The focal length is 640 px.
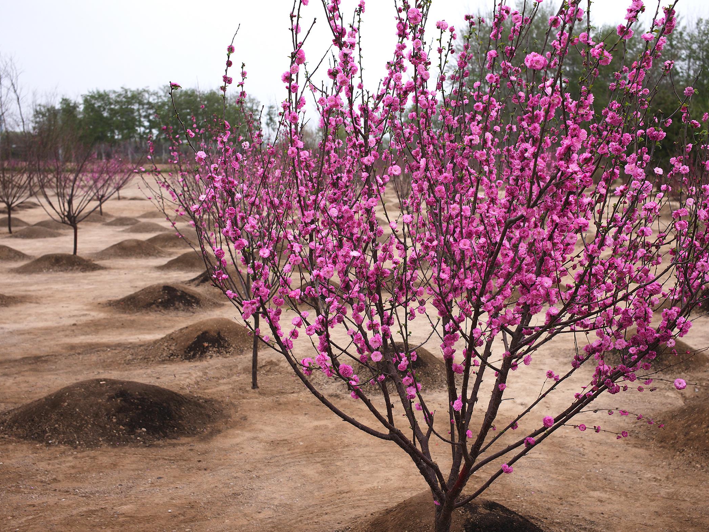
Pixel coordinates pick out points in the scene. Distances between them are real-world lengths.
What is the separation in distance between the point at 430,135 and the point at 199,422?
4185mm

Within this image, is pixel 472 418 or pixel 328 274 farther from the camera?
pixel 472 418

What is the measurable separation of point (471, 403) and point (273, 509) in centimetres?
206

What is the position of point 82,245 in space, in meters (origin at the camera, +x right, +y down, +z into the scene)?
(-8.07, -0.62, 19.12)

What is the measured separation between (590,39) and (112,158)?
99.6 feet

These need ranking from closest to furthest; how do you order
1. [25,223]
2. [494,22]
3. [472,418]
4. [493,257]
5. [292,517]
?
[493,257] < [494,22] < [292,517] < [472,418] < [25,223]

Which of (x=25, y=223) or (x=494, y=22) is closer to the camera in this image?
(x=494, y=22)

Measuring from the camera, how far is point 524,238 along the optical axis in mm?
2728

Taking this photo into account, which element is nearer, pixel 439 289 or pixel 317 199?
pixel 439 289

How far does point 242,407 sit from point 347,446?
1538 mm

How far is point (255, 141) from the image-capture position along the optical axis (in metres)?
5.29

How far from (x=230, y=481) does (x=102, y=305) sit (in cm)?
708

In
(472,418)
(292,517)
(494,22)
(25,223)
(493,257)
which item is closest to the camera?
(493,257)

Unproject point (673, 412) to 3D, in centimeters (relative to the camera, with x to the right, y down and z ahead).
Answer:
(322, 148, 643)

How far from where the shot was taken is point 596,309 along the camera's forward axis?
10.3 ft

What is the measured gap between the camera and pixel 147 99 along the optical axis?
6997cm

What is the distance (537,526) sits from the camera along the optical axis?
399 cm

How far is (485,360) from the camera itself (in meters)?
2.94

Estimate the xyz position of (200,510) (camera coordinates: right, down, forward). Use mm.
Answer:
(-1102, 1747, 4592)

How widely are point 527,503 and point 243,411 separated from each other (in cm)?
328

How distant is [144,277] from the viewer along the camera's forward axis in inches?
556

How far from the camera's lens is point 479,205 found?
2.92 m

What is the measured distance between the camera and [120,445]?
568 centimetres
